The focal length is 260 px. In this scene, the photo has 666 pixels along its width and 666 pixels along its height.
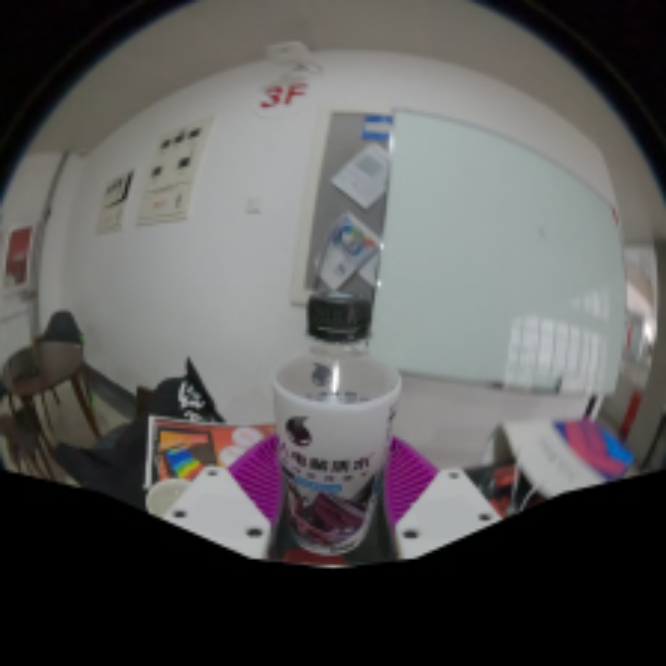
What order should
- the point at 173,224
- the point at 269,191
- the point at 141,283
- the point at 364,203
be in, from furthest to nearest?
the point at 141,283 > the point at 173,224 > the point at 269,191 > the point at 364,203

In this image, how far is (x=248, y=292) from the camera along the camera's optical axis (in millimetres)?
1226

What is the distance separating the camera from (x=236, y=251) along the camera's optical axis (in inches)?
47.23

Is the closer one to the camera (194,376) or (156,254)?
(194,376)

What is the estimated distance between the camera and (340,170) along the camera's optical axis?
1029 millimetres

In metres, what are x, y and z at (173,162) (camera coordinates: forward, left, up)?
(1.166, 1.049, 1.118)

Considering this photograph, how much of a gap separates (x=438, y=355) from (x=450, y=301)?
0.501 ft

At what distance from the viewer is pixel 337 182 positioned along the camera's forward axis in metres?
1.040

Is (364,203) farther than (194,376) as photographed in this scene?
Yes

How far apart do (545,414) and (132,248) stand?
282.0 centimetres

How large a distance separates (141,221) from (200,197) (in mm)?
581

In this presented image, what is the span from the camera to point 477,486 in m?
0.323

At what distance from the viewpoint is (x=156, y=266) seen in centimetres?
130.8

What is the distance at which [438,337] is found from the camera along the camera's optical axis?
680 millimetres

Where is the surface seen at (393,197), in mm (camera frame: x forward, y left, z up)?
(682, -179, 397)

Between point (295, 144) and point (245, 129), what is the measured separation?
0.372 meters

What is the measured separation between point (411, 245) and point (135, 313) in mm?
1756

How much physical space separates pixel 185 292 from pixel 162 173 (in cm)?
90.7

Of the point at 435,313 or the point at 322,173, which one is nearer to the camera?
the point at 435,313

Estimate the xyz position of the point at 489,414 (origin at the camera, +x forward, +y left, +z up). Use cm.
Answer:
(108.7, -78.1, -41.5)

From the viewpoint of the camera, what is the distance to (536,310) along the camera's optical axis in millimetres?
613

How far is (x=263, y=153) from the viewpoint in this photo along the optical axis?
3.553ft

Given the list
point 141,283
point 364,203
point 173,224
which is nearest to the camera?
point 364,203
